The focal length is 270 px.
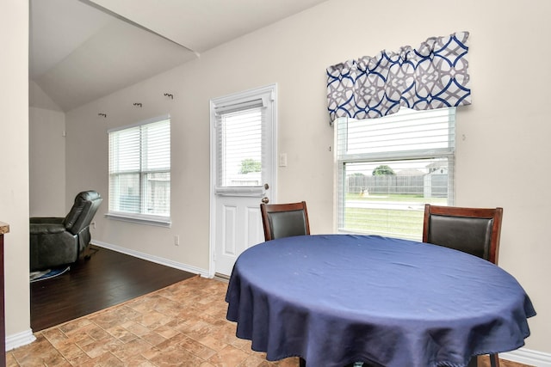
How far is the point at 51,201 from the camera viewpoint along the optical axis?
554 cm

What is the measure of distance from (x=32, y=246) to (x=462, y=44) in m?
4.70

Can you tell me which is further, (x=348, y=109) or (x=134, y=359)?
(x=348, y=109)

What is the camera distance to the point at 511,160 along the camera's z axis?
5.67 ft

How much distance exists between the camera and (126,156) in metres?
4.44

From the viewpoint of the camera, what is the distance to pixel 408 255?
122cm

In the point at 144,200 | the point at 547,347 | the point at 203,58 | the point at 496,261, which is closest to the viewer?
the point at 496,261

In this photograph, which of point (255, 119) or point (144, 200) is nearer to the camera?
point (255, 119)

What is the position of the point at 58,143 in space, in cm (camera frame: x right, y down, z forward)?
(-456, -83, 561)

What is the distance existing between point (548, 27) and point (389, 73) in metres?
0.90

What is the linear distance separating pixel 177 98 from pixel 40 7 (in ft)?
5.79

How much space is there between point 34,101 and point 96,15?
331 cm

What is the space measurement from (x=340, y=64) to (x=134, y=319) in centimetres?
275

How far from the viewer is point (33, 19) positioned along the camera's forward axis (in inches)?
132

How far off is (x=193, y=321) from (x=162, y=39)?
3.15m

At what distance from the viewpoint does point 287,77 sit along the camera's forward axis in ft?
8.75

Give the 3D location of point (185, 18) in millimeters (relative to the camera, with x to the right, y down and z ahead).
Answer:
(-896, -1646, 2664)

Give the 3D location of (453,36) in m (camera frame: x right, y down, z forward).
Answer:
(1.21, -1.00, 1.83)

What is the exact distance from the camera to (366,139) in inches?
89.7

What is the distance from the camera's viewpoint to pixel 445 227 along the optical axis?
63.4 inches

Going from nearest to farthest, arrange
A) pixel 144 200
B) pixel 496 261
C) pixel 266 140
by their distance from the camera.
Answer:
1. pixel 496 261
2. pixel 266 140
3. pixel 144 200

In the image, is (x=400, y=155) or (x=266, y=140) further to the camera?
(x=266, y=140)

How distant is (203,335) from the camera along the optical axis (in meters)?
1.96
